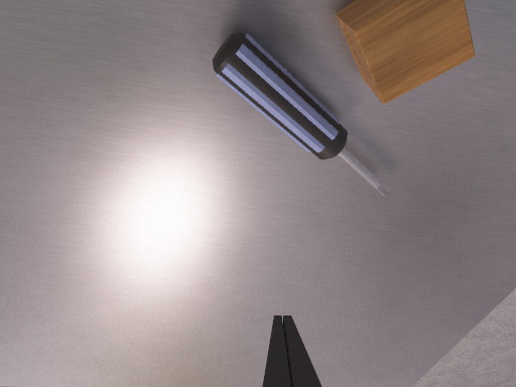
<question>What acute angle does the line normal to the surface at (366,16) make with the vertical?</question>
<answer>About 89 deg</answer>
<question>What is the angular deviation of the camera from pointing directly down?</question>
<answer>About 38 deg</answer>
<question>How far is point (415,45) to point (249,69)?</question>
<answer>About 66 mm</answer>
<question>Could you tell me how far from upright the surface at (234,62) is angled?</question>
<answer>About 83 deg</answer>
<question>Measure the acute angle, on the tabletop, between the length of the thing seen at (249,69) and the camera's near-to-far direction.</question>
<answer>About 48 deg</answer>
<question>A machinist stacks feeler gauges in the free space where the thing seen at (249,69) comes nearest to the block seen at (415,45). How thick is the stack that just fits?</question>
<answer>About 21 mm</answer>
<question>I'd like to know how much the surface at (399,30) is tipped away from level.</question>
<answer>About 0 deg</answer>
